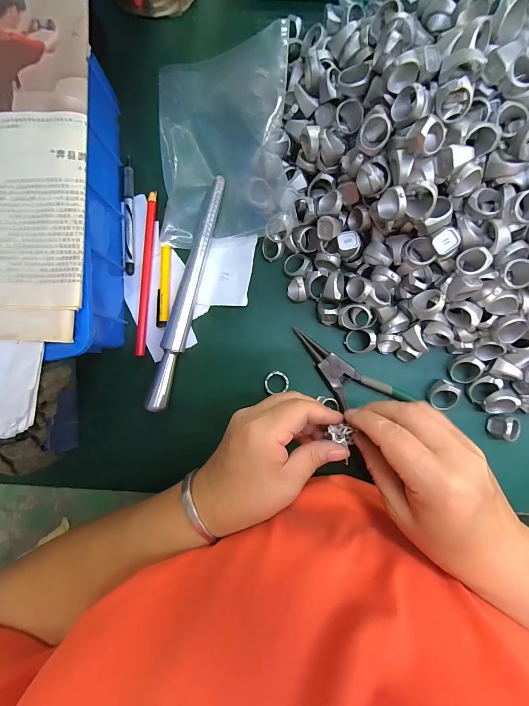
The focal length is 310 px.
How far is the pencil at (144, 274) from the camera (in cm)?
30.9
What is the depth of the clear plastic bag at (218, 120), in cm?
30.2
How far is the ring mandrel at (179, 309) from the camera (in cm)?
30.2
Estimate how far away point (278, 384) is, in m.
0.302
